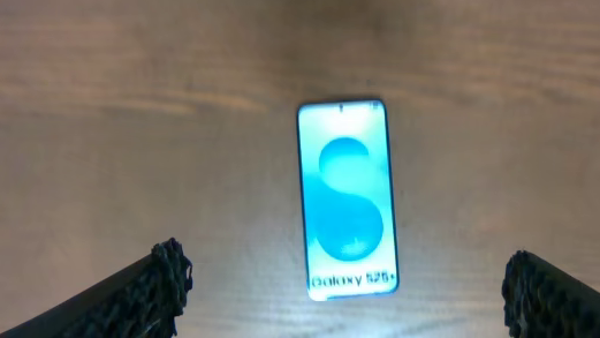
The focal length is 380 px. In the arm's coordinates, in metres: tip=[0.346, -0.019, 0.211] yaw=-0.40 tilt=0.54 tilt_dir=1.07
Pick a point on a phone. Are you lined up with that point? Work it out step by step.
Phone: pixel (341, 127)
Spot straight below the gripper: (328, 202)
Offset right in the image ≈ 0.010 m
Offset up in the image ≈ 0.062 m
Image right, in the arm's axes = (cos(yaw), sin(yaw)) = (cos(-0.40), sin(-0.40)) = (0.921, -0.389)
Image up, in the arm's axes = (-sin(yaw), cos(yaw)) = (0.389, 0.921)
Move = offset right · image right + offset up · image up = 0.010 · (0.921, -0.389) + 0.062 · (0.389, 0.921) = (0.033, 0.053) m
Target = tip + move = (0.346, -0.019) + (0.033, 0.053) = (0.379, 0.034) m
Distance to move = √(0.033² + 0.053²) = 0.062 m
Lined up (within 0.02 m)? 0.062 ≥ 0.02, so no
